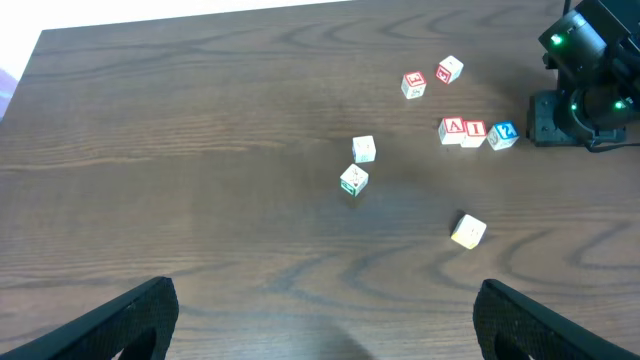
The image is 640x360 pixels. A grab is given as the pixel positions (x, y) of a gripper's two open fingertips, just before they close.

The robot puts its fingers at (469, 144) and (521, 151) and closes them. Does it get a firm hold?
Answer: No

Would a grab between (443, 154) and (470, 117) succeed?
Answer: Yes

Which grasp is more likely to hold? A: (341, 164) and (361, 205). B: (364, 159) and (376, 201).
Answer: A

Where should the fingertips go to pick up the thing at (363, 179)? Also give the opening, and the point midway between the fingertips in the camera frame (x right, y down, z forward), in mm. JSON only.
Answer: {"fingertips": [[336, 197], [369, 170]], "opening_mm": 66, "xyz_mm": [46, 5, 487]}

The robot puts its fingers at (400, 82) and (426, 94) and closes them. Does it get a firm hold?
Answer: Yes

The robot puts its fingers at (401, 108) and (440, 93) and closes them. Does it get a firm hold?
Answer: No

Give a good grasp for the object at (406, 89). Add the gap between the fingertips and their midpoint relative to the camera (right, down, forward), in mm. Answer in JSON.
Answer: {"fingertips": [[394, 92], [430, 87]], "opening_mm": 63, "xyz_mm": [156, -157, 562]}

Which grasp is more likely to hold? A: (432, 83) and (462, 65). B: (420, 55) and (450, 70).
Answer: A

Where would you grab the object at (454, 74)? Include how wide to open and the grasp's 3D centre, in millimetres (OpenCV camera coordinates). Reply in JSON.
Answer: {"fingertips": [[435, 65], [462, 82]], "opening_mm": 59, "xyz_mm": [224, -189, 574]}

